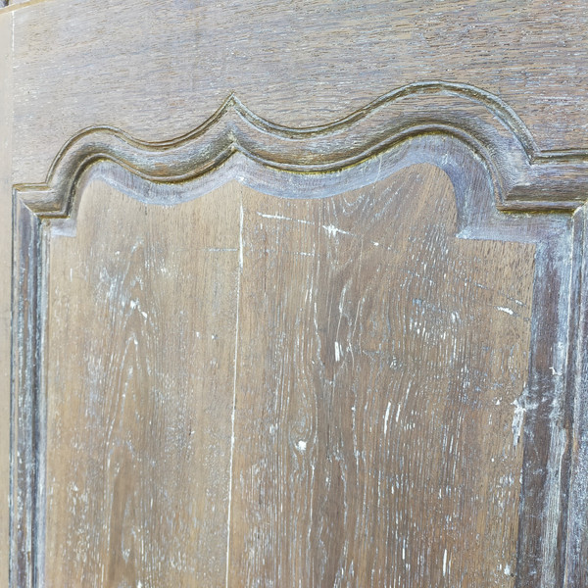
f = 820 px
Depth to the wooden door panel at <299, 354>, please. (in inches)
It's about 23.0 in away.

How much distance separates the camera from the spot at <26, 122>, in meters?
The spot at <26, 122> sits about 0.682 m away.

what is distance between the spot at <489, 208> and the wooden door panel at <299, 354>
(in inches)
~6.5 in

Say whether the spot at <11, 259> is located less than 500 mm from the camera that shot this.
no

